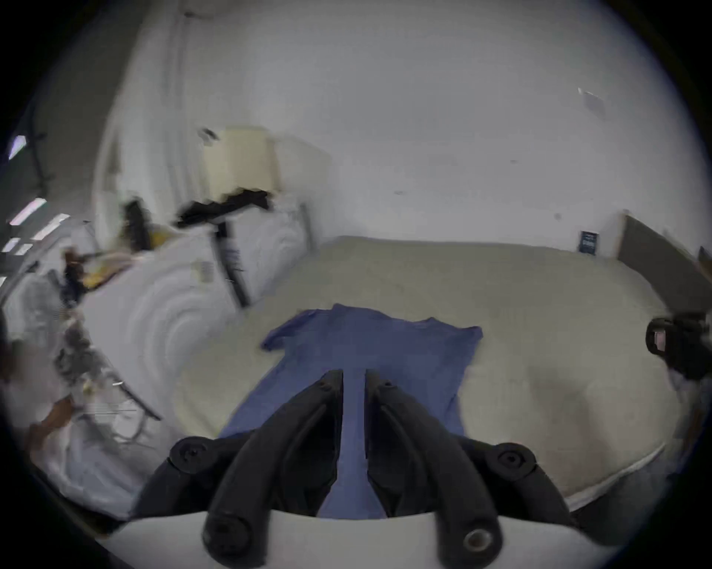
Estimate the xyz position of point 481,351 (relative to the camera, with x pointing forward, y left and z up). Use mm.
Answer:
(427, -296, -157)

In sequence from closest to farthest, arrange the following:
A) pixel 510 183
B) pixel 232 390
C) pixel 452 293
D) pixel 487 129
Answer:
pixel 232 390 < pixel 452 293 < pixel 487 129 < pixel 510 183

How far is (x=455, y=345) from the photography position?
0.459 meters

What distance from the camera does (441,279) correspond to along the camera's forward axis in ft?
2.362

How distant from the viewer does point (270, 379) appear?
1.458 feet

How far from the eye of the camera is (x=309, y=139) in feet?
3.525

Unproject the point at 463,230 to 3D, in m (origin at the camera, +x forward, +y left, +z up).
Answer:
(1.070, -0.608, 0.312)

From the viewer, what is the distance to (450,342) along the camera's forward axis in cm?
47.1

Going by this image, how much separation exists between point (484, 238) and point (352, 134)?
3.148 ft

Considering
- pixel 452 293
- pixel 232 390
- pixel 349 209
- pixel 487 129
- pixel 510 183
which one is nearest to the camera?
pixel 232 390

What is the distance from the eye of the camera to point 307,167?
1176mm

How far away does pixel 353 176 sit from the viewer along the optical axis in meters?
1.130

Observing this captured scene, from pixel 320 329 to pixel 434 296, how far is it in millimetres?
366

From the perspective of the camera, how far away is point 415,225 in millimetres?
1157

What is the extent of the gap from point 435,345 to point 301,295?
493 mm

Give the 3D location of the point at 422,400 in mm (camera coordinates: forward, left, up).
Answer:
(360, -129, -226)

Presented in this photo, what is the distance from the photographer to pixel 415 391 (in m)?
0.381

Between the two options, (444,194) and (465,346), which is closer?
(465,346)

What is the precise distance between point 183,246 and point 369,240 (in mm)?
921

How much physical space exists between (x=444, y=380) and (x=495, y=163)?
3.588 feet

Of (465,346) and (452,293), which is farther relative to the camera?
(452,293)

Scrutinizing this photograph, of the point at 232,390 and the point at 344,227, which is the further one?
the point at 344,227

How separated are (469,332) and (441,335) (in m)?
0.079
